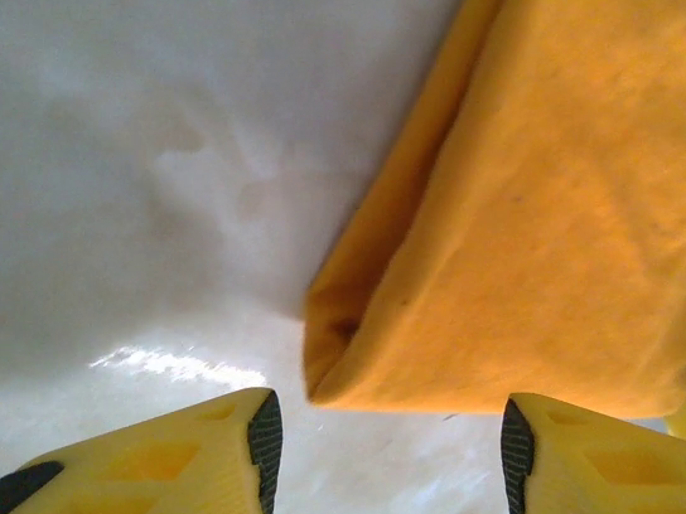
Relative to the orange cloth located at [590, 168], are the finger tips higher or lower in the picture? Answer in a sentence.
The finger tips are lower in the picture.

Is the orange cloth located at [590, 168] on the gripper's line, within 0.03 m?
No

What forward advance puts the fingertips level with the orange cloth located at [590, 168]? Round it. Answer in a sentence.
Along where the gripper points, the separation between its tips and the orange cloth located at [590, 168] is 0.07 m.

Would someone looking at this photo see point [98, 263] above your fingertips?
Yes.

